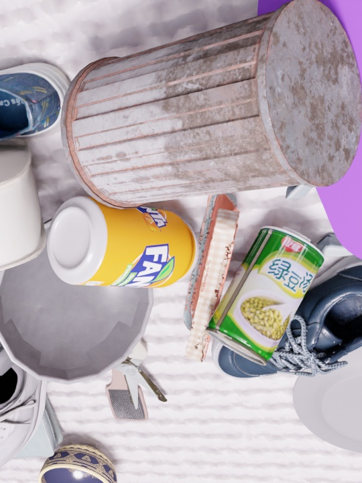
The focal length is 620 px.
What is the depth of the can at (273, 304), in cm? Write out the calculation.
Edges: (298, 233), (233, 351)
Physical span ≈ 12.9 cm
Span in the image = √((298 - 233)² + (351 - 233)²) = 135 px
Distance from the camera = focal length × physical span / span in the image = 620 × 12.9 / 135 = 59.2 cm
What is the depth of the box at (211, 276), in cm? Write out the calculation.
Edges: (226, 194), (193, 359)
Physical span ≈ 17.3 cm
Span in the image = √((226 - 193)² + (359 - 194)²) = 168 px
Distance from the camera = focal length × physical span / span in the image = 620 × 17.3 / 168 = 63.8 cm
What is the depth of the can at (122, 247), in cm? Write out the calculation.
Edges: (47, 238), (196, 248)
Physical span ≈ 14.2 cm
Span in the image = √((196 - 47)² + (248 - 238)²) = 149 px
Distance from the camera = focal length × physical span / span in the image = 620 × 14.2 / 149 = 59.1 cm
